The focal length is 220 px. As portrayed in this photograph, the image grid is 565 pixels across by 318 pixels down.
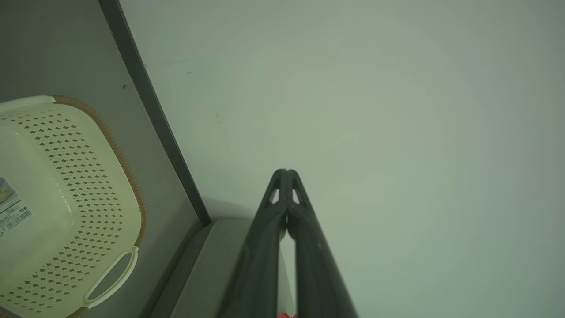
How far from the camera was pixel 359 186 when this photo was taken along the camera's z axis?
0.45 metres

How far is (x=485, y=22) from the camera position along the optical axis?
0.28 metres

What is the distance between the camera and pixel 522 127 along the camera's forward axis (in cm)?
32.8

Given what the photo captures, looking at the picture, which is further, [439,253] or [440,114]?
[439,253]

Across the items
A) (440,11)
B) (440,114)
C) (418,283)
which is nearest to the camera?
(440,11)

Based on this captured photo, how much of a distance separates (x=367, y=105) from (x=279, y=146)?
0.19 m

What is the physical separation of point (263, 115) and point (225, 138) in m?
0.11

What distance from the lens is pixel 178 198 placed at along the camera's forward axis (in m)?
0.54

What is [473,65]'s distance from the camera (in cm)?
30.6

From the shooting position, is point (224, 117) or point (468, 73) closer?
point (468, 73)

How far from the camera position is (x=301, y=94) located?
387mm

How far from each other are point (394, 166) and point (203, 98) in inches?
15.84

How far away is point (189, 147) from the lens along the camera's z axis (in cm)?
51.0

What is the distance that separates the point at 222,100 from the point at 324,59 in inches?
8.25

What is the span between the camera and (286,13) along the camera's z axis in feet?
1.09

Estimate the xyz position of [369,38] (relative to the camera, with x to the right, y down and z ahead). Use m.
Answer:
(0.132, -0.200, 0.322)

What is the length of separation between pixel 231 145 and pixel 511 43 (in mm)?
496

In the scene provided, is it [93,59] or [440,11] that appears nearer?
[440,11]

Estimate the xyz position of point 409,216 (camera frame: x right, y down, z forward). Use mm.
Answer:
(271, 100, 455)

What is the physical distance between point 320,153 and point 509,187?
1.162 ft

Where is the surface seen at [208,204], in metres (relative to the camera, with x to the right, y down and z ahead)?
(-0.206, 0.097, 0.593)

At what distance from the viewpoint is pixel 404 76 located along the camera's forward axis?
0.34 meters

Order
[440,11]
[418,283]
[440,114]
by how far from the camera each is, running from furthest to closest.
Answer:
[418,283]
[440,114]
[440,11]
